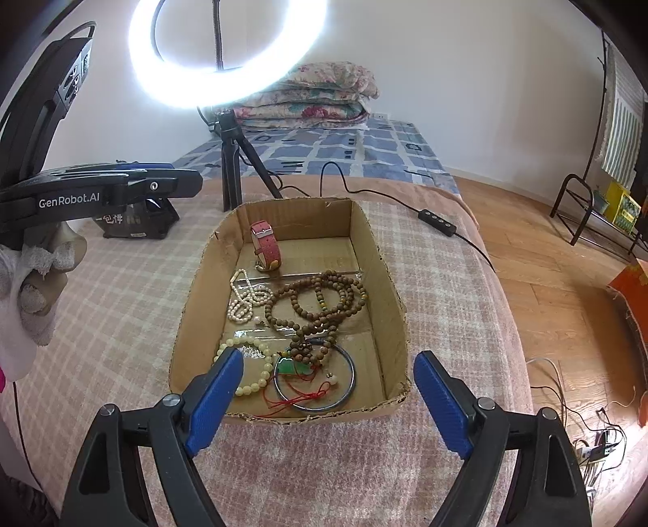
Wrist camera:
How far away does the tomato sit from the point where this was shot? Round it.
not in view

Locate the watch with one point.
column 265, row 247

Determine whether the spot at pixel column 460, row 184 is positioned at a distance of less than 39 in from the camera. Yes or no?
no

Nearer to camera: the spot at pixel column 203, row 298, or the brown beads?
the spot at pixel column 203, row 298

